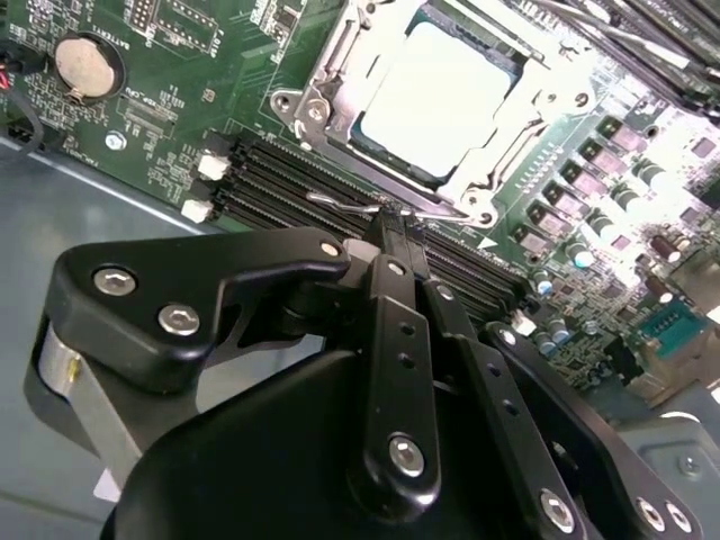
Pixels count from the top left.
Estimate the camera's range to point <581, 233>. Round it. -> Around 19 centimetres.
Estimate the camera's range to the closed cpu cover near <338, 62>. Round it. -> Around 15 centimetres.
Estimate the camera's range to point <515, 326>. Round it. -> Around 20 centimetres.
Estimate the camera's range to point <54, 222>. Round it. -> Around 16 centimetres.
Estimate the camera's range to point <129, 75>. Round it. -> Around 16 centimetres.
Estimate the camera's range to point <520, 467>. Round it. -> Around 7 centimetres.
